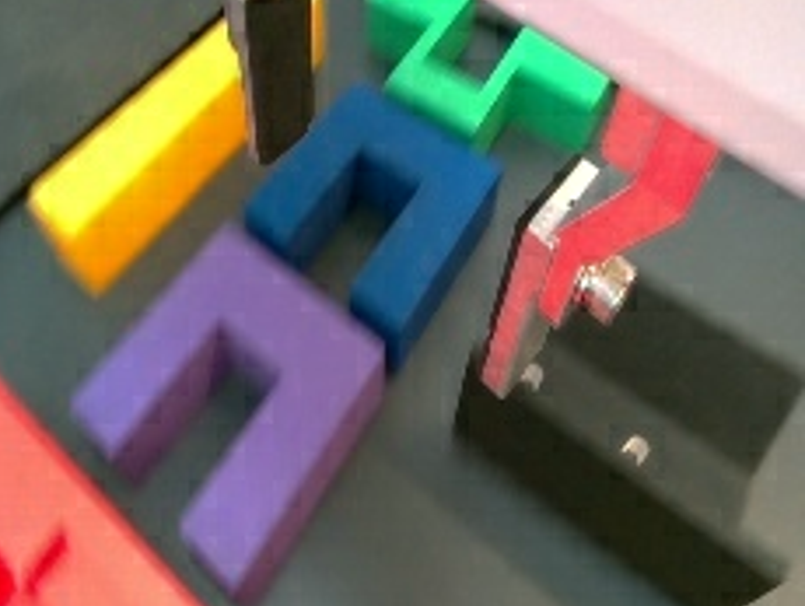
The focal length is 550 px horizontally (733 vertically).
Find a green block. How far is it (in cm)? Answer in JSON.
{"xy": [418, 19], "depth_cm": 35.9}
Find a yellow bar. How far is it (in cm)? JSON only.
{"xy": [99, 208], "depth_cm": 27.9}
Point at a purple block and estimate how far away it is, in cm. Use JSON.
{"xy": [320, 376], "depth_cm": 24.0}
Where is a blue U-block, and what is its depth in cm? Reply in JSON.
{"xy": [435, 194], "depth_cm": 28.6}
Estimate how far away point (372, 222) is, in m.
0.32
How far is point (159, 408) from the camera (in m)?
0.24
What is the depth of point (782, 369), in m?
0.23
